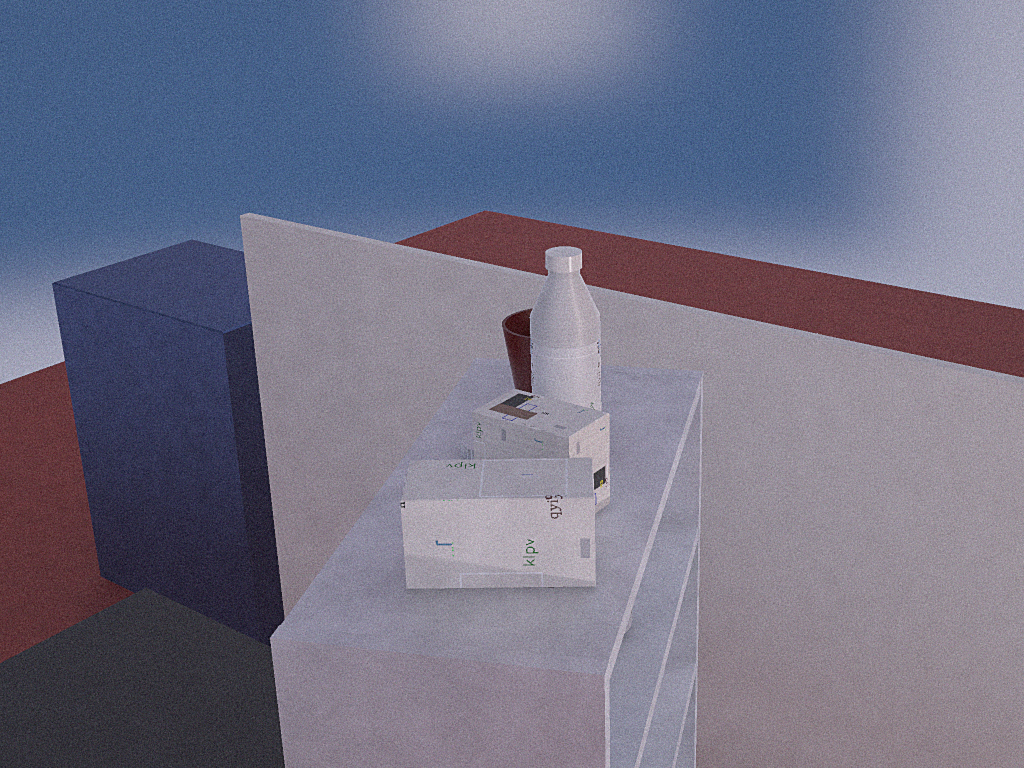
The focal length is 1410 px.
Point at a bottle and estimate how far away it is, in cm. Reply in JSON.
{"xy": [566, 334], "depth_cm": 114.7}
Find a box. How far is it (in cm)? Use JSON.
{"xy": [499, 523], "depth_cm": 99.4}
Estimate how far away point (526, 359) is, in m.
1.266
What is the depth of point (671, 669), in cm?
148.2
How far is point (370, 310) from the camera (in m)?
2.225
